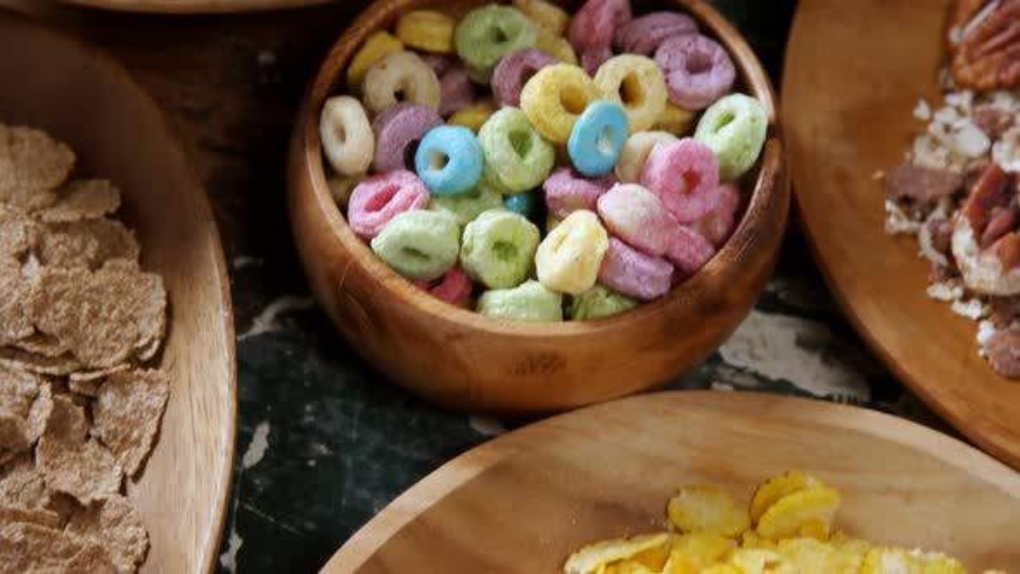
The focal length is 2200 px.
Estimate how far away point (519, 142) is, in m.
0.412
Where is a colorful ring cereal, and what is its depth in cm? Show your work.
Location: (419, 244)
Endpoints: (372, 246), (459, 242)
Span in the image = √((459 - 372)² + (246 - 242)²) = 87 px
Physical span ≈ 1.5 cm
Depth = focal length × physical span / span in the image = 2200 × 1.5 / 87 = 37.9 cm
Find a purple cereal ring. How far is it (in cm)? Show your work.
Location: (652, 31)
Endpoints: (614, 42), (694, 21)
Span in the image = √((694 - 614)² + (42 - 21)²) = 83 px
Physical span ≈ 1.6 cm
Depth = focal length × physical span / span in the image = 2200 × 1.6 / 83 = 42.4 cm
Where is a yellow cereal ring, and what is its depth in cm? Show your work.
Location: (573, 253)
Endpoints: (552, 289), (593, 213)
Span in the image = √((593 - 552)² + (289 - 213)²) = 86 px
Physical span ≈ 1.5 cm
Depth = focal length × physical span / span in the image = 2200 × 1.5 / 86 = 38.4 cm
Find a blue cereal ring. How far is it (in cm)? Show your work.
Location: (599, 139)
Endpoints: (585, 173), (612, 102)
Span in the image = √((612 - 585)² + (173 - 102)²) = 76 px
Physical span ≈ 1.4 cm
Depth = focal length × physical span / span in the image = 2200 × 1.4 / 76 = 40.5 cm
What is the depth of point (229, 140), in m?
0.454
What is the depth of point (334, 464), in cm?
42.3
